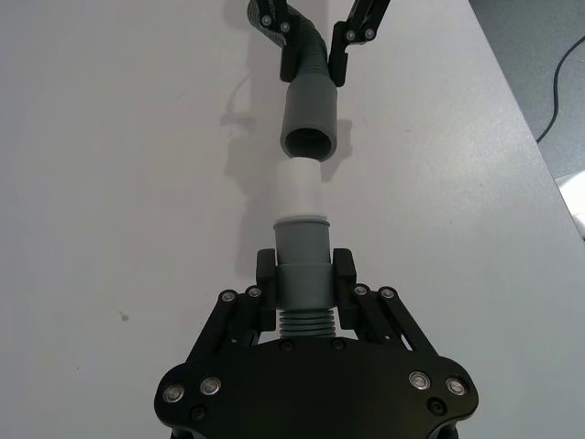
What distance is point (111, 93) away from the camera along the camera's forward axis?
28.9 centimetres

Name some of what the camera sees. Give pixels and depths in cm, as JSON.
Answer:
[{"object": "white spigot", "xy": [299, 193], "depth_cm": 15.7}, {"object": "cuff", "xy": [310, 121], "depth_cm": 16.5}, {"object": "table", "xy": [110, 182], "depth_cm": 26.2}, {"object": "short hose", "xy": [302, 275], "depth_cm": 14.5}]

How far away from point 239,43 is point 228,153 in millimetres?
102

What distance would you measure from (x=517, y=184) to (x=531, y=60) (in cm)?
104.5

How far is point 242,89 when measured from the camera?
0.28 meters

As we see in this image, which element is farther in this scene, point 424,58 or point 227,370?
point 424,58

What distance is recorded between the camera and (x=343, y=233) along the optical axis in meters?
0.23

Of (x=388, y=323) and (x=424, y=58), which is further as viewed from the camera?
(x=424, y=58)

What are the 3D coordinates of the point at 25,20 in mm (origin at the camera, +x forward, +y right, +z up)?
(326, -244, 182)

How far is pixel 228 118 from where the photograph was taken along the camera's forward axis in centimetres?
27.2

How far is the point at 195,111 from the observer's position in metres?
0.28

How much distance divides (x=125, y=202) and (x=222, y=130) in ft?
0.28

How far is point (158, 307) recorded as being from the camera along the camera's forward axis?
23.0 cm

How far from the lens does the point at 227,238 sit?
9.36 inches

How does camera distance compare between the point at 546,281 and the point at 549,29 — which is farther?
the point at 549,29

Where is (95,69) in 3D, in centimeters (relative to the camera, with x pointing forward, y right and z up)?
(30.0, -16.5, 12.6)

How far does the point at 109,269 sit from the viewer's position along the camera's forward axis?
9.57 inches

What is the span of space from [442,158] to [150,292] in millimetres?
211
